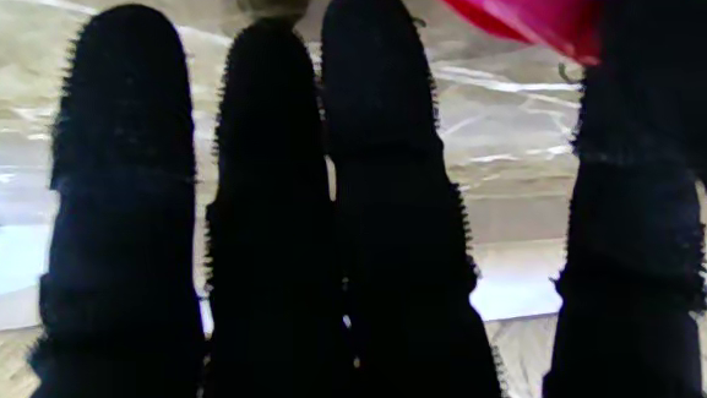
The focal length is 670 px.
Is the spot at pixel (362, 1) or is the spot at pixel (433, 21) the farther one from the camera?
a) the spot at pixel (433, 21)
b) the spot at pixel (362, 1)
a
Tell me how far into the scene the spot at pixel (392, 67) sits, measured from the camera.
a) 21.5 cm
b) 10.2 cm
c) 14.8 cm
b
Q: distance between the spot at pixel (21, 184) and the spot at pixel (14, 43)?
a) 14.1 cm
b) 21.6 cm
b
